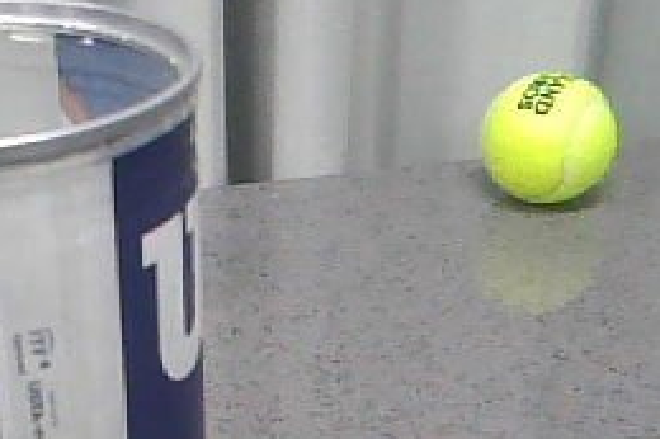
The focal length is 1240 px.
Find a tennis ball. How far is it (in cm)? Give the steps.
Position in the image: (552, 123)
Edges: (481, 137), (618, 137)
Size in pixels = 618 − 481 = 137 px
Physical size ≈ 6.7 cm
Depth = focal length × physical size ÷ size in pixels = 1240 × 6.7 ÷ 137 = 60.6 cm
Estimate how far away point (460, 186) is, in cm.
67.6
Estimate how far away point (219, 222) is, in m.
0.64
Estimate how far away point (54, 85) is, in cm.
22.9
